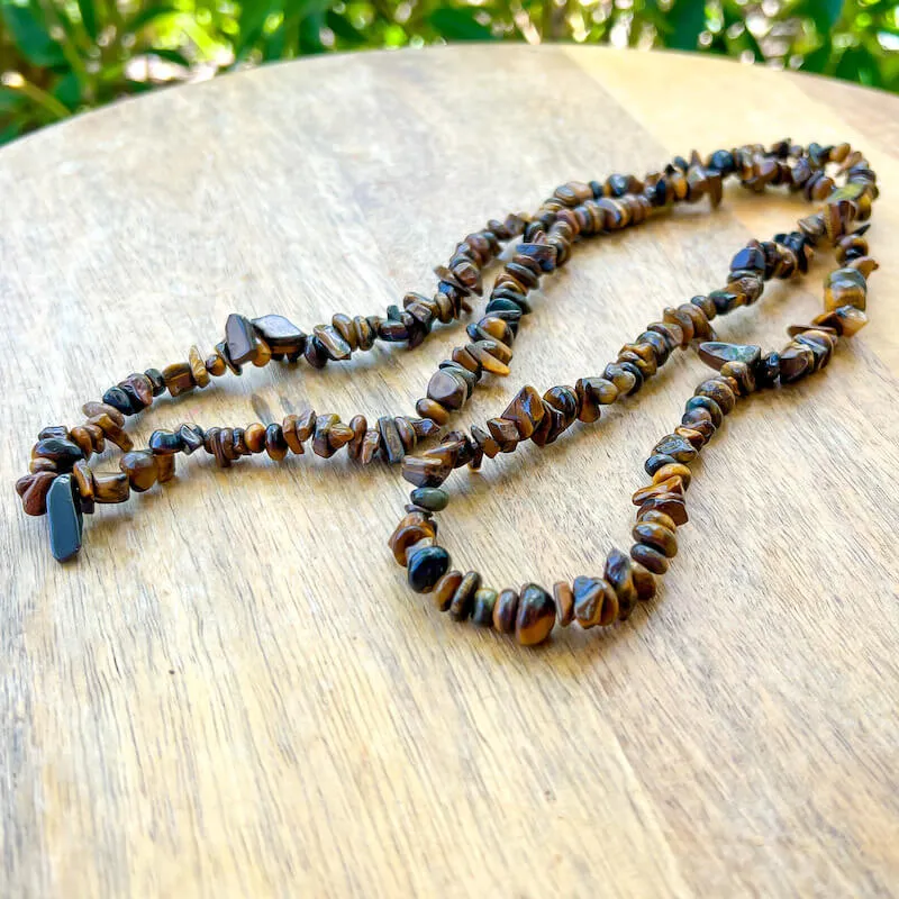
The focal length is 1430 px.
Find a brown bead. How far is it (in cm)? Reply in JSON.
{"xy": [621, 581], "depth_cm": 23.2}
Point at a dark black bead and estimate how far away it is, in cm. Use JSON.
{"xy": [64, 518], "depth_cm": 24.3}
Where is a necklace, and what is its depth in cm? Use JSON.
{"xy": [495, 356], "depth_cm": 27.4}
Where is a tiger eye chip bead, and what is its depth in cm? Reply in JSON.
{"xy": [534, 616], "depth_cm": 22.8}
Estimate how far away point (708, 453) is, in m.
0.262
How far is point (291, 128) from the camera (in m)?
0.347
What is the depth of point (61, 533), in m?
0.243
